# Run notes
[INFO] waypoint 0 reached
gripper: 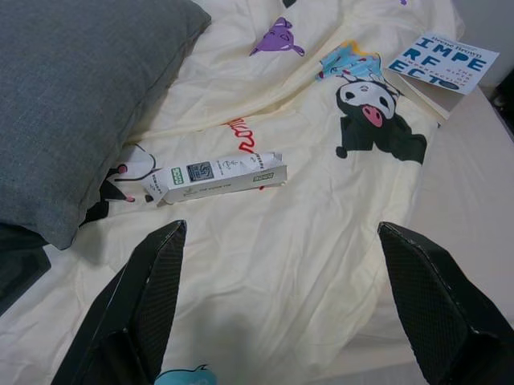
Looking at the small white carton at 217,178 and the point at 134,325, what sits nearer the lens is the point at 134,325.
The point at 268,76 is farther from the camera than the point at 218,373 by seventeen centimetres.
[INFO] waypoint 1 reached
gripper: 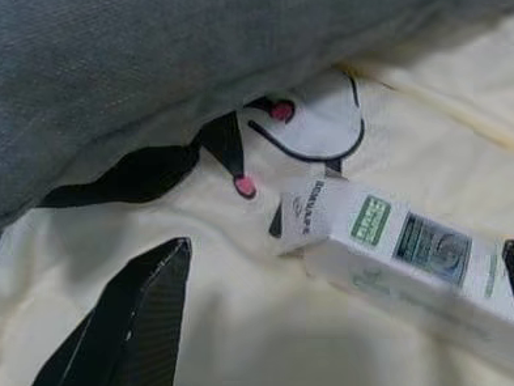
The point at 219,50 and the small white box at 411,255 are nine centimetres apart.
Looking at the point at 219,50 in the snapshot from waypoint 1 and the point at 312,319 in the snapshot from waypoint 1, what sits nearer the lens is the point at 219,50 in the snapshot from waypoint 1.
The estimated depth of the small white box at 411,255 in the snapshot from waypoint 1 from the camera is seventeen centimetres.
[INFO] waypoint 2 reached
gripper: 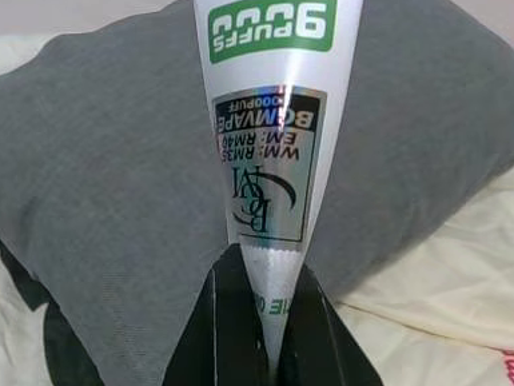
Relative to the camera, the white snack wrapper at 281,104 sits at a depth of eight centimetres.
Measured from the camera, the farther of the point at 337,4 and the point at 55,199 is the point at 55,199.
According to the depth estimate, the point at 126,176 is twenty-six centimetres from the camera.
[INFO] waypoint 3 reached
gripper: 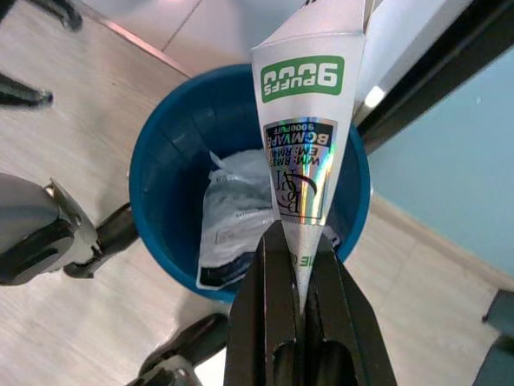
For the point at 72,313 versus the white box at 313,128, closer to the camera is the white box at 313,128.
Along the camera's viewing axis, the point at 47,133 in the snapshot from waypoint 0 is twenty-four centimetres out.
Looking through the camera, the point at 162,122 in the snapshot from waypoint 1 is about sixteen centimetres away.
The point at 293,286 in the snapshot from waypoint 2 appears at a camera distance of eight centimetres.
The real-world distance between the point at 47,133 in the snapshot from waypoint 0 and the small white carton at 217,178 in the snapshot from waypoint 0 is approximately fifteen centimetres.
